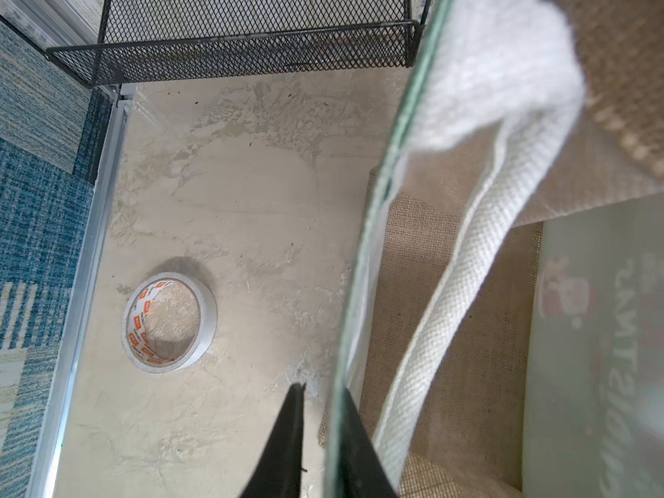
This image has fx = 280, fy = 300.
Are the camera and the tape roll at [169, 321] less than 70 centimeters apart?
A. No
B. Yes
B
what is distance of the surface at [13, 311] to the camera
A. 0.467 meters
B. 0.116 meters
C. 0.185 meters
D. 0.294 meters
D
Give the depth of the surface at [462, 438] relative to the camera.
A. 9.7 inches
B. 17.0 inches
A
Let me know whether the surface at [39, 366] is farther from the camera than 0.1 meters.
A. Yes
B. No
A
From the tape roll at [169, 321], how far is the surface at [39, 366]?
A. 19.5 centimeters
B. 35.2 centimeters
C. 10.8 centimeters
A
